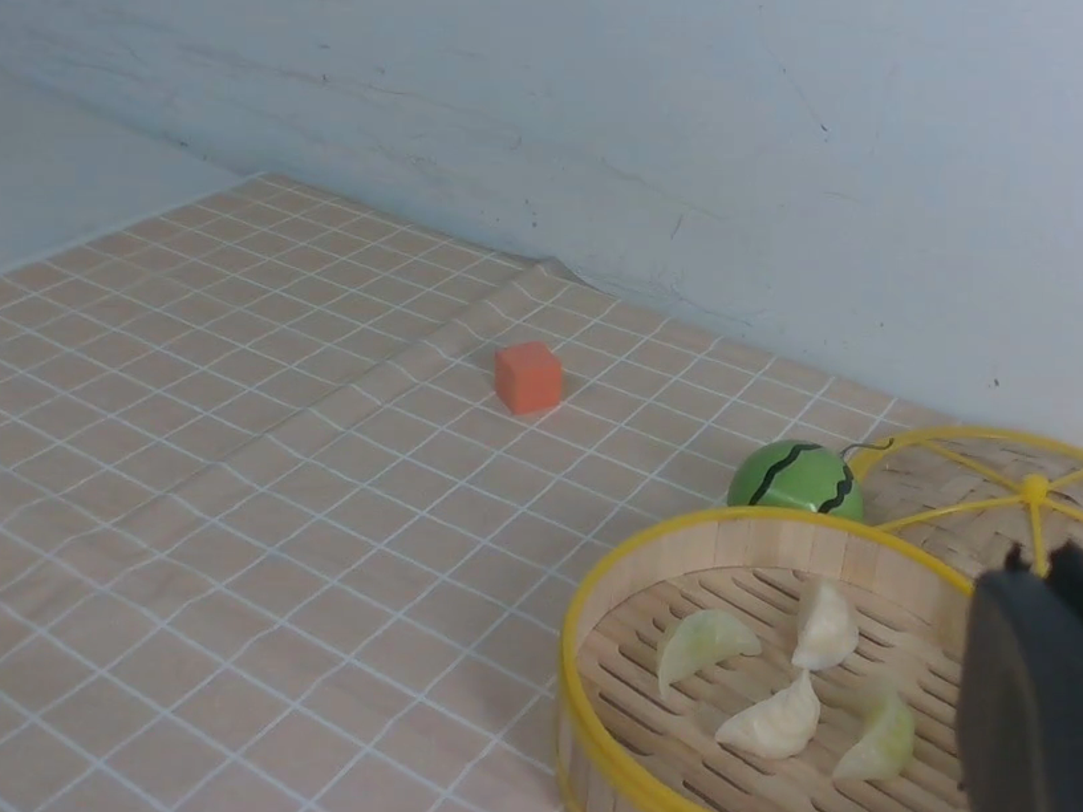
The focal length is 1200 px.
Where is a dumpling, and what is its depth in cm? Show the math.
Position in the image: (770, 727)
Opposite edges: (740, 750), (818, 701)
Span in pixels = √((818 - 740)² + (750 - 701)²) = 92 px
Physical span ≈ 4.4 cm
Depth = focal length × physical span / span in pixels = 1200 × 4.4 / 92 = 57.4 cm
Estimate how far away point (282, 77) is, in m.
1.17
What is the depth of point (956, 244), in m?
0.82
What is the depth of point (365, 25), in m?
1.08
